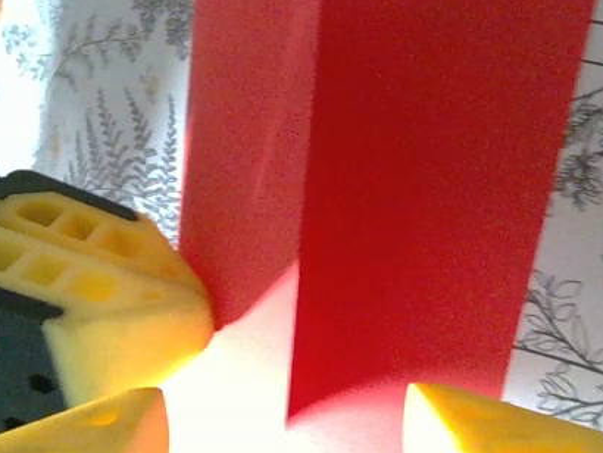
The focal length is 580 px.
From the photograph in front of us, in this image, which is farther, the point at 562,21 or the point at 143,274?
the point at 143,274

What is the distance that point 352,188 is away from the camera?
164 millimetres

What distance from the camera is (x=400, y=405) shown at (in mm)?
157

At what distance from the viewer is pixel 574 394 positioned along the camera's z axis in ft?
0.405

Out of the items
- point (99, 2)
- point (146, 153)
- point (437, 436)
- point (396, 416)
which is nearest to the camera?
point (437, 436)

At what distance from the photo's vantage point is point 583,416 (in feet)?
0.402

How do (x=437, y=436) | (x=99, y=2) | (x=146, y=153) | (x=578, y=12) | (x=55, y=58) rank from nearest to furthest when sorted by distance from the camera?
(x=437, y=436)
(x=578, y=12)
(x=146, y=153)
(x=99, y=2)
(x=55, y=58)

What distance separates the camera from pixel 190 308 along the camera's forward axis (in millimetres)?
143

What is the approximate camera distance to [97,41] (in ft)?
0.940

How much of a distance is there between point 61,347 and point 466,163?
10.1cm

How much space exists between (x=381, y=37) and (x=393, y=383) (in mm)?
93

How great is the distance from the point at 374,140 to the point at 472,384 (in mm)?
67

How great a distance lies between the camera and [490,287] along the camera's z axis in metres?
0.135

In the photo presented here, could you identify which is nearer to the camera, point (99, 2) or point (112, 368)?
point (112, 368)

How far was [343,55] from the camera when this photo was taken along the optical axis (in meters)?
0.162

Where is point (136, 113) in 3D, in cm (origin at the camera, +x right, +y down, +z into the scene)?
(-7.6, -5.2, 26.0)

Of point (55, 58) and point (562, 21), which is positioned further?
point (55, 58)

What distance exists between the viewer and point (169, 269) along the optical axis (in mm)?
152

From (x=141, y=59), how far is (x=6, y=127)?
219 millimetres

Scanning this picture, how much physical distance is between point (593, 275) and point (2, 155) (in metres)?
0.429

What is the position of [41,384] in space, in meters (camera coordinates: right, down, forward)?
(-0.060, 0.036, 0.131)

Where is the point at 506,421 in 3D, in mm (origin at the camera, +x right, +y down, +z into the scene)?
(27, 26, 78)
